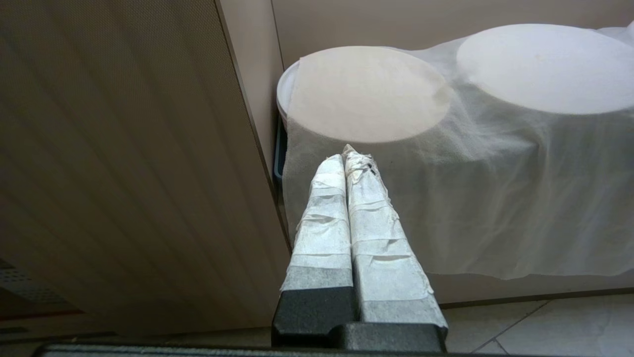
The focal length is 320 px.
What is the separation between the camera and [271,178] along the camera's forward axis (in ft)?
1.23

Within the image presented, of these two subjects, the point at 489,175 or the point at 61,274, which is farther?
the point at 61,274

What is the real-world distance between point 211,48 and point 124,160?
168 mm

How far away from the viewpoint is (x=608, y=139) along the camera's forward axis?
38.7cm

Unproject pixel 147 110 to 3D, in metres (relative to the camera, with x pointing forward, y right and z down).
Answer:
(0.295, -0.161, -0.065)

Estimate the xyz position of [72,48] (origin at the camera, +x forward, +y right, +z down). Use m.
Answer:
(0.251, -0.198, -0.105)

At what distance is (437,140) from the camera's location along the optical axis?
38.6cm

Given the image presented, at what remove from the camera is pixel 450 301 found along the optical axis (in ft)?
2.15

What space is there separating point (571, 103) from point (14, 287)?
1040 millimetres

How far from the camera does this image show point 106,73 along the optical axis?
0.27 metres

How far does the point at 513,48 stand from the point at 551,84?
0.10m

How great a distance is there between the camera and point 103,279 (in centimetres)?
50.7

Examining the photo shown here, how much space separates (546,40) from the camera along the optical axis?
1.625ft

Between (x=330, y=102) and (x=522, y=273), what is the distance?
1.438 ft

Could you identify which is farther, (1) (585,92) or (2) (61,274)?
(2) (61,274)

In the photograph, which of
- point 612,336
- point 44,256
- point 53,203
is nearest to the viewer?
point 53,203

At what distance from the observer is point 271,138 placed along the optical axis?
0.40 meters

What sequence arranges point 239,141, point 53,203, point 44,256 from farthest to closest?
point 44,256 > point 53,203 > point 239,141

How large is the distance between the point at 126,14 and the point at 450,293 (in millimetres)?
662

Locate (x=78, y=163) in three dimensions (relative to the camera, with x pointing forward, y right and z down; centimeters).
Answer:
(33.7, -25.9, -1.7)

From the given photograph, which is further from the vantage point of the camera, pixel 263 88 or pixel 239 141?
pixel 263 88

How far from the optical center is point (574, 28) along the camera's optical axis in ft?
1.70

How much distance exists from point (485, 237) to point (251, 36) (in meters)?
0.42
